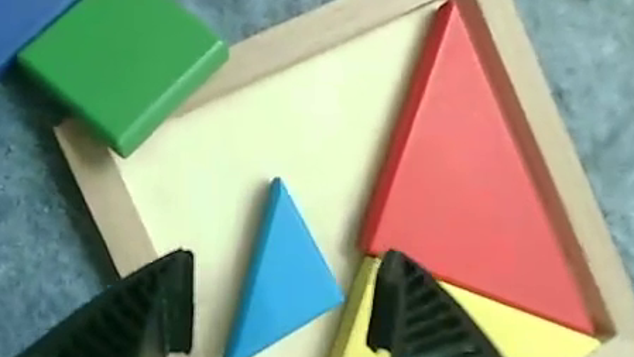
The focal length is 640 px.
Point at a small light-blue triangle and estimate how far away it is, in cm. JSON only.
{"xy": [280, 277], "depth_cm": 15.6}
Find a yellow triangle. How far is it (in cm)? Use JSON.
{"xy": [537, 343], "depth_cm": 16.6}
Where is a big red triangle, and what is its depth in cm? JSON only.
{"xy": [476, 185], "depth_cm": 16.4}
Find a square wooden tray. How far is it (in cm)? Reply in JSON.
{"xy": [332, 26], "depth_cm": 16.0}
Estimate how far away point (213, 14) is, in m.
0.16
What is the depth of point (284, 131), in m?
0.16
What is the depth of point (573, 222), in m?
0.17
